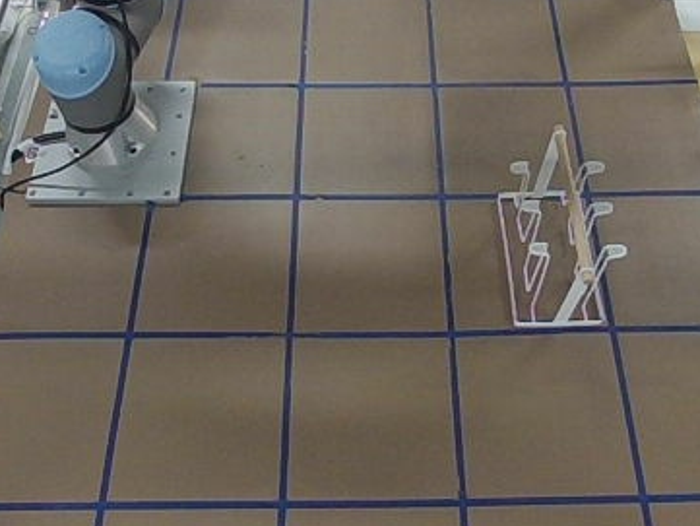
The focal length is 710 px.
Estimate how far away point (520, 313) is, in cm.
107.2
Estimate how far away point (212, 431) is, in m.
0.99
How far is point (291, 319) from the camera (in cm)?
107.6
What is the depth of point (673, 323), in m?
1.06
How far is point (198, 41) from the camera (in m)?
1.35
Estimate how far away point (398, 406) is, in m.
1.01
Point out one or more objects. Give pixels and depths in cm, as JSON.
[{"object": "white wire cup rack", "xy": [557, 268], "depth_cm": 110.6}]
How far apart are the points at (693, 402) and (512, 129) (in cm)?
52.9
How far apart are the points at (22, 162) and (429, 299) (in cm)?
72.7
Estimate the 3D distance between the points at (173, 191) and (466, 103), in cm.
53.3
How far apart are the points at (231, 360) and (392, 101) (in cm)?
54.1
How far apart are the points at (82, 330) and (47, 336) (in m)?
0.05
